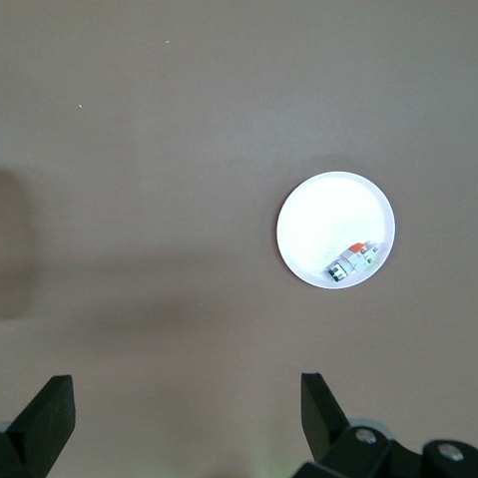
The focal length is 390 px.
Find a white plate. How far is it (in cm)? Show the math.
Position in the image: (337, 210)
Edge pixels: (277, 230), (394, 230)
Size in the image = 394 - 277 = 117 px
Actual size ~ 18.4 cm
Depth = focal length * actual size / size in the image = 390 * 18.4 / 117 = 61.3 cm
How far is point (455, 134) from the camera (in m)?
0.600
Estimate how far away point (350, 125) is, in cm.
60.2
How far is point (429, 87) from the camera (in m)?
0.593
